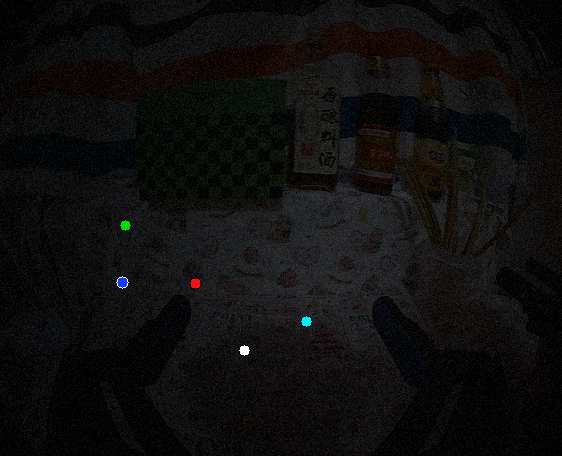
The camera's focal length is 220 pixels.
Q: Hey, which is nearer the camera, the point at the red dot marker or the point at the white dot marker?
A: The point at the white dot marker.
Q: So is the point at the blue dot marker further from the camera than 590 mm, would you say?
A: No.
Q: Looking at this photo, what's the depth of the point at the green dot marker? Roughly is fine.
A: Around 245 mm.
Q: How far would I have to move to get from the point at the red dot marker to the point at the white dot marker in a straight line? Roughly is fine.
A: Around 129 mm.
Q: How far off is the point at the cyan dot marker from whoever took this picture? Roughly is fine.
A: Around 246 mm.
